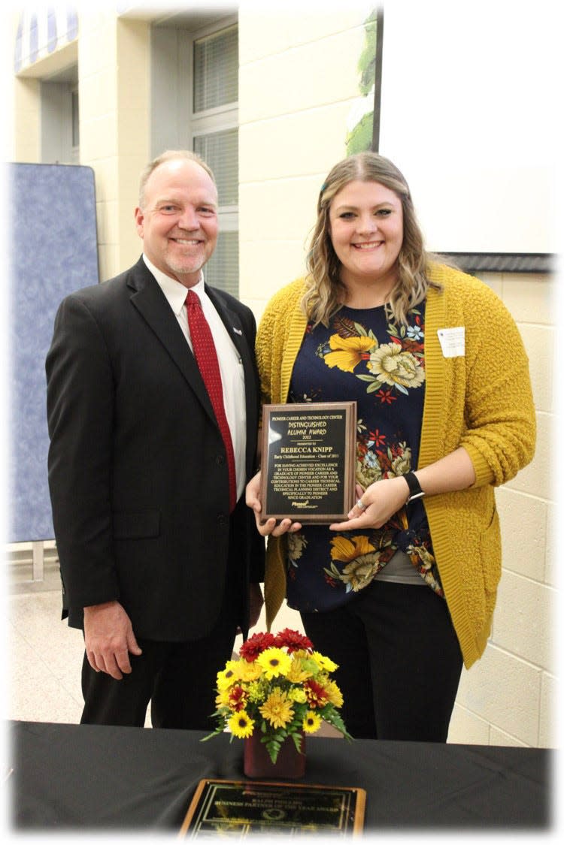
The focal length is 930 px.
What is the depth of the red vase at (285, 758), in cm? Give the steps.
Opposite edges: (243, 756), (305, 756)
Actual size ~ 9.1 cm
Size in pixels = 305 - 243 = 62 px
Distance = focal length * actual size / size in pixels = 930 * 9.1 / 62 = 136.5 cm
